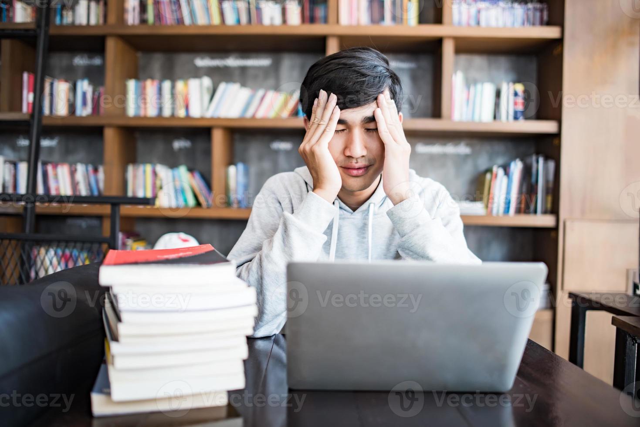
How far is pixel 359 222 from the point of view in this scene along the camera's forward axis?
133 cm

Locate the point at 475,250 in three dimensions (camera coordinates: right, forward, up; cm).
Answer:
(97, 279, -23)

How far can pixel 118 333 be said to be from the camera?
0.55 metres

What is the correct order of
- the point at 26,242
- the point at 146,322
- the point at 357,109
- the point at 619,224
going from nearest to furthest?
the point at 146,322, the point at 357,109, the point at 26,242, the point at 619,224

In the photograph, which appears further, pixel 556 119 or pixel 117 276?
pixel 556 119

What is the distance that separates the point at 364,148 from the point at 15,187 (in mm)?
2443

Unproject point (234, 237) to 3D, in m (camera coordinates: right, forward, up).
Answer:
(-0.54, 2.83, -0.15)

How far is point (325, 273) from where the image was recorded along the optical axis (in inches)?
22.5

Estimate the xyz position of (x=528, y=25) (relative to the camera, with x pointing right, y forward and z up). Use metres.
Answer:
(1.18, 2.54, 1.06)

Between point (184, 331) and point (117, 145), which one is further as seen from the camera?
point (117, 145)

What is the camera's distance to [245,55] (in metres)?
2.82

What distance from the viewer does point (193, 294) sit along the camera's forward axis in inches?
22.5

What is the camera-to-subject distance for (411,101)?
279 centimetres

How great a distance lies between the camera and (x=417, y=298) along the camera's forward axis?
0.58 m

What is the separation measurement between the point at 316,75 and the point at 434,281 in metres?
0.84

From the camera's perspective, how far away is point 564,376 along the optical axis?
0.72m

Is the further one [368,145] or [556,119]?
[556,119]

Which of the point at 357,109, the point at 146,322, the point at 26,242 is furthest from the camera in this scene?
the point at 26,242

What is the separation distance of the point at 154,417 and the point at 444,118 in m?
2.21

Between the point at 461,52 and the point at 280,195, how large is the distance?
1.95m

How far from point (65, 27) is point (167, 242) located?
1.35 m

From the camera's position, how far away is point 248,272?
3.50 feet

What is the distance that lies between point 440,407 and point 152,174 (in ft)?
7.79
